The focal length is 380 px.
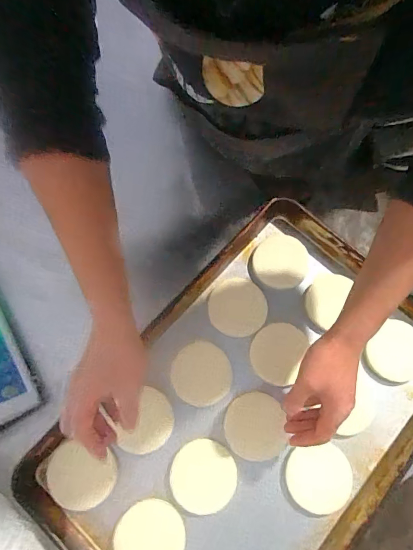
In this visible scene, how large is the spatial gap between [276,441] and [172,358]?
0.200 meters

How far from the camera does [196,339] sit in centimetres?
62.1

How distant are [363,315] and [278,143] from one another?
323 millimetres

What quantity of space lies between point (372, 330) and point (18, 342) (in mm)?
529

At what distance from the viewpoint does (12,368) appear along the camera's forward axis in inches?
22.41

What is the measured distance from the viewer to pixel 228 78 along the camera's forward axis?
39.4 centimetres

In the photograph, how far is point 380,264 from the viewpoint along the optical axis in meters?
0.454

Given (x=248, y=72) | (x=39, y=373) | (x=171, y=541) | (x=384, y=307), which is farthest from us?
(x=39, y=373)

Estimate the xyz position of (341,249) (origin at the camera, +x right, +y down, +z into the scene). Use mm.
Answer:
(226, -43, 637)

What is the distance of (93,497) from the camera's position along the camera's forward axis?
531 mm

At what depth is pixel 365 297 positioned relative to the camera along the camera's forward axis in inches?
18.01

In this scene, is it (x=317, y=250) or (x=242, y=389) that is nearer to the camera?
(x=242, y=389)

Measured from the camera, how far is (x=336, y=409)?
0.440 m

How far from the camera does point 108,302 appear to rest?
429mm

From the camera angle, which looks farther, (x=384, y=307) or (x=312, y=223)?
(x=312, y=223)

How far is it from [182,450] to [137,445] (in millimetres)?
68

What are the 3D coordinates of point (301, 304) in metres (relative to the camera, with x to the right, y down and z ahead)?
(0.160, 0.050, 0.640)

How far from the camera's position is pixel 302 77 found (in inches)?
19.16

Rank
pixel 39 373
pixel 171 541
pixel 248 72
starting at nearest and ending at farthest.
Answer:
pixel 248 72
pixel 171 541
pixel 39 373

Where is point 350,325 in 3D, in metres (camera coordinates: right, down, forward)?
(0.174, 0.061, 0.461)

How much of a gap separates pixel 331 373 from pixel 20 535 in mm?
449

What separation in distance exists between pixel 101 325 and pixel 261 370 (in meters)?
0.287
